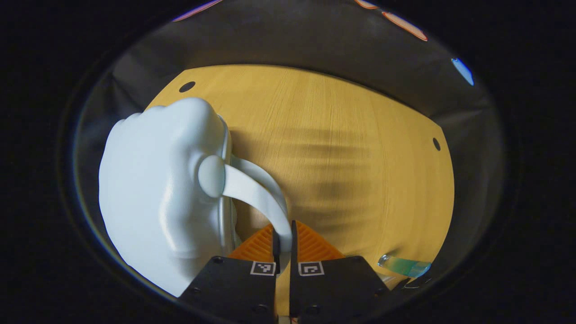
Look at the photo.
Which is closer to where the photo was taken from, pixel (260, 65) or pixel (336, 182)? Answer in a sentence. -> Out of pixel (260, 65) and pixel (336, 182), closest to the camera is pixel (336, 182).
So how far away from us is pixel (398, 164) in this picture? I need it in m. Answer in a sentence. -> The camera's distance to pixel (398, 164) comes out to 0.270 metres.
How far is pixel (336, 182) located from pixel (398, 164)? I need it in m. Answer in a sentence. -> The distance separating pixel (336, 182) and pixel (398, 164) is roughly 0.180 metres.
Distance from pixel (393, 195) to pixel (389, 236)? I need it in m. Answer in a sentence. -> Measured in 3D, the distance from pixel (389, 236) to pixel (393, 195) is 0.104 metres.
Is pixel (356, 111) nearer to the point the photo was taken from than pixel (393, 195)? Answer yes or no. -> No.
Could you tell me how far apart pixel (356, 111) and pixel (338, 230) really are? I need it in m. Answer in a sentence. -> The direct distance between pixel (356, 111) and pixel (338, 230) works out to 0.301 metres.
